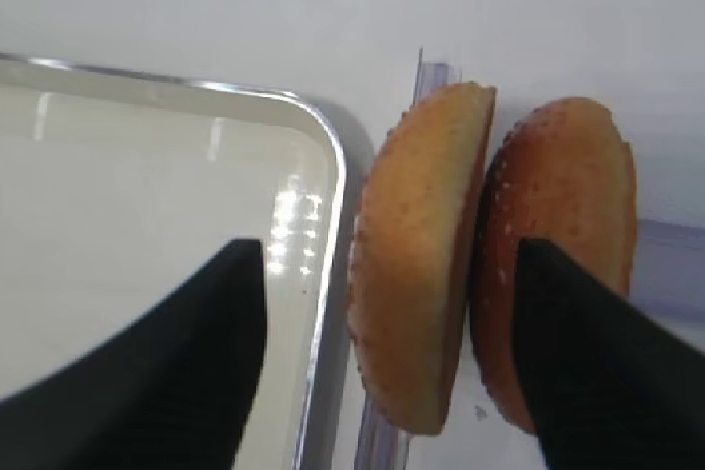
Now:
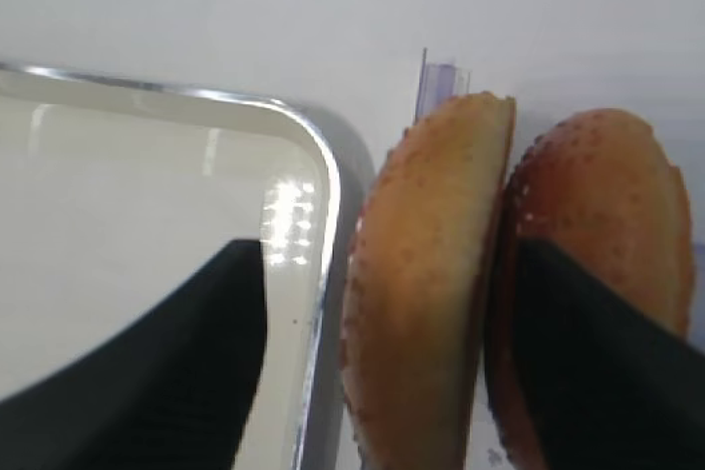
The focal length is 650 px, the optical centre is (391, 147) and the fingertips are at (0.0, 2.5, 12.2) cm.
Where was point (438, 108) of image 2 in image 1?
[431, 94]
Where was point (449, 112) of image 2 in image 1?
[439, 97]
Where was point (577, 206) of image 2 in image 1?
[544, 175]
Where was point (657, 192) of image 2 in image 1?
[609, 162]
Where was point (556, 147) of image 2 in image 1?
[530, 128]
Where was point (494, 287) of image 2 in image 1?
[477, 245]
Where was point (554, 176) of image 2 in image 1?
[527, 152]
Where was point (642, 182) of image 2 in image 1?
[597, 153]
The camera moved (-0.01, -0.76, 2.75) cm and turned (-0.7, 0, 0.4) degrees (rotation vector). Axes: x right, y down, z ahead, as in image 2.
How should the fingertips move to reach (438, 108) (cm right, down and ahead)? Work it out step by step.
Same point in image 1: (431, 94)
Lens distortion: small
Corrected for the turn = (431, 94) rotated by (0.7, 0, -0.4) degrees = (431, 86)
Parallax in y = 86 − 108 = -22 px
Pixels from centre = 86 − 147 = -61 px
Depth = (focal length × move down − pixels from centre × move ahead) ÷ parallax = (650 × (-0.76) − (-61) × 2.75) ÷ (-22) = (-494 − (-167.75)) ÷ (-22) = -326.25 ÷ (-22) = 14.8 cm
Right of the camera = (x − centre x) × depth ÷ focal length = (438 − 391) × 14.8 ÷ 650 = 1.1 cm
Down from the camera = (y − centre y) × depth ÷ focal length = (108 − 147) × 14.8 ÷ 650 = -0.9 cm
Offset = (right, down, depth) − fingertips = (1.1, -0.9, 14.8) − (0.0, 2.5, 12.2) = (1.1, -3.4, 2.6) cm
Would closing now pinch that exact spot? no
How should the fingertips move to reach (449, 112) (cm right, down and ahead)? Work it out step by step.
Same point in image 1: (439, 97)
Lens distortion: small
Corrected for the turn = (439, 97) rotated by (0.7, 0, -0.4) degrees = (439, 89)
Parallax in y = 89 − 112 = -23 px
Pixels from centre = 89 − 147 = -58 px
Depth = (focal length × move down − pixels from centre × move ahead) ÷ parallax = (650 × (-0.76) − (-58) × 2.75) ÷ (-23) = (-494 − (-159.5)) ÷ (-23) = -334.5 ÷ (-23) = 14.5 cm
Right of the camera = (x − centre x) × depth ÷ focal length = (449 − 391) × 14.5 ÷ 650 = 1.3 cm
Down from the camera = (y − centre y) × depth ÷ focal length = (112 − 147) × 14.5 ÷ 650 = -0.8 cm
Offset = (right, down, depth) − fingertips = (1.3, -0.8, 14.5) − (0.0, 2.5, 12.2) = (1.3, -3.3, 2.3) cm
Would closing now pinch that exact spot? no
